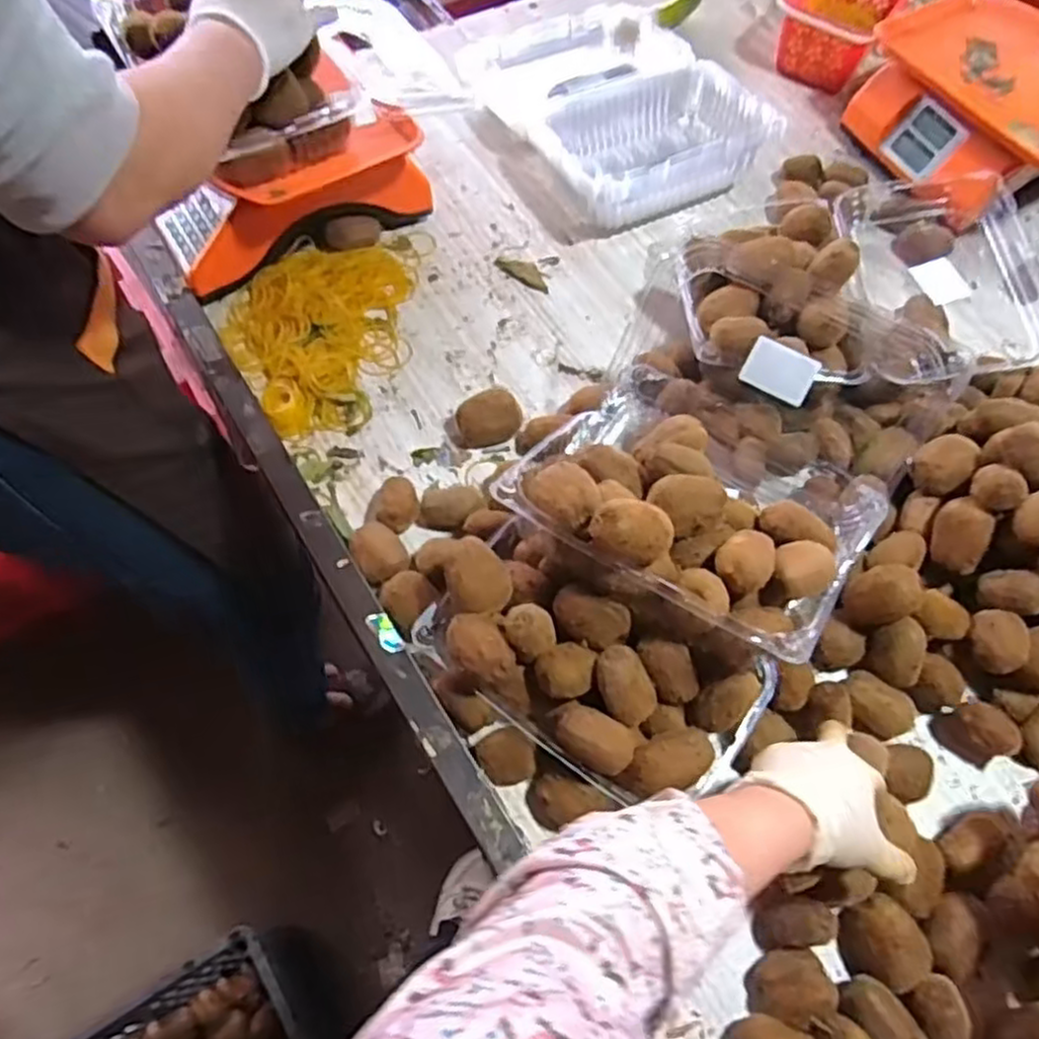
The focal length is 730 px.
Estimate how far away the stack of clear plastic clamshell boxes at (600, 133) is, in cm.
94.0
